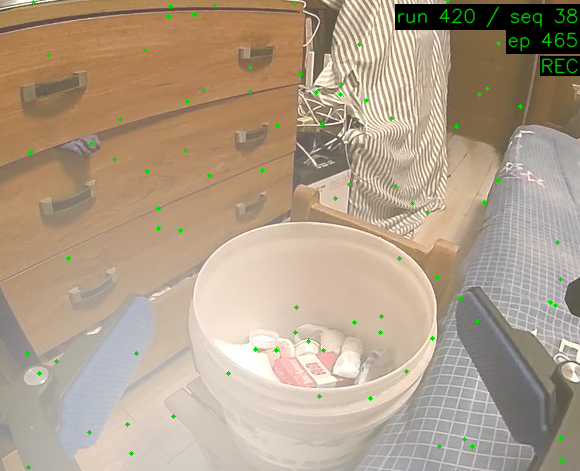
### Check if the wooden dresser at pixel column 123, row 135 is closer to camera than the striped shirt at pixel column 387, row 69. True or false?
true

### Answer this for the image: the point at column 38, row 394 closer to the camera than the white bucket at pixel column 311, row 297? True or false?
true

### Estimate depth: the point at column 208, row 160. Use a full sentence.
The estimated depth of the point at column 208, row 160 from the camera is 72.0 centimeters.

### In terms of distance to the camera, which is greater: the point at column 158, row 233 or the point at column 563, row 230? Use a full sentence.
Checking the point at column 158, row 233 against the point at column 563, row 230, the farther from the camera turns out to be the point at column 158, row 233.

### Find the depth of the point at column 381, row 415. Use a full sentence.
Along the camera's viewing axis, the point at column 381, row 415 is 27.9 centimeters out.

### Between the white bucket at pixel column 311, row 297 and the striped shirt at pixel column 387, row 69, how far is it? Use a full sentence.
As the crow flies, the striped shirt at pixel column 387, row 69 to the white bucket at pixel column 311, row 297 is 105.7 centimeters.

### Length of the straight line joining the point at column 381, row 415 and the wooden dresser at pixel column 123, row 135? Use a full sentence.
The wooden dresser at pixel column 123, row 135 lies at a distance from the point at column 381, row 415 of about 53.4 centimeters.

